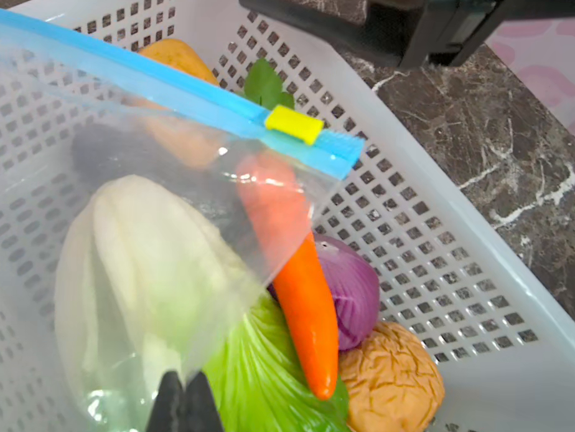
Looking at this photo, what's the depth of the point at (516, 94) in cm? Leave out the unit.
53.0
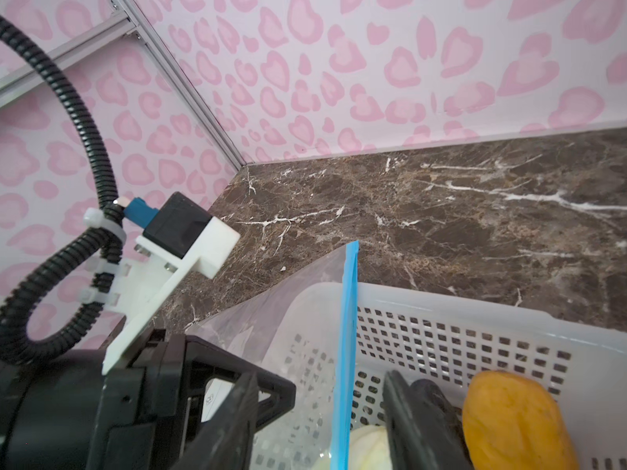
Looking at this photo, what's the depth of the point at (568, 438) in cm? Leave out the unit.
16.5
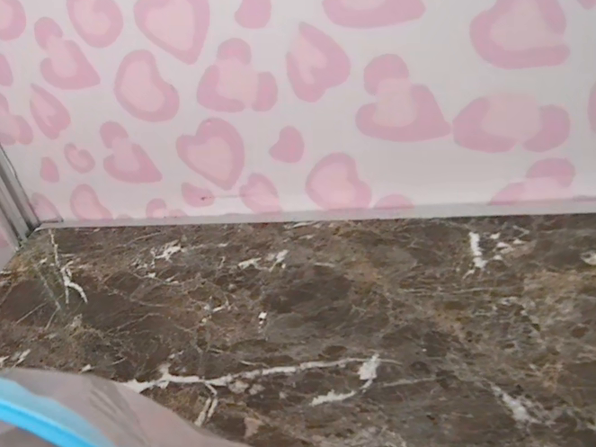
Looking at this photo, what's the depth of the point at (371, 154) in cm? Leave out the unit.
57.1
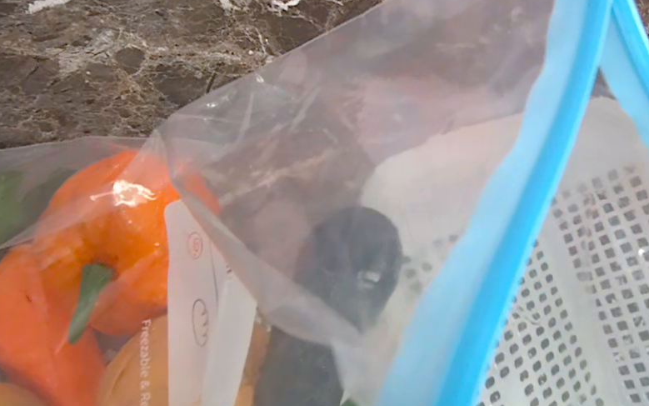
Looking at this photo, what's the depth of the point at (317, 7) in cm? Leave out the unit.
43.2
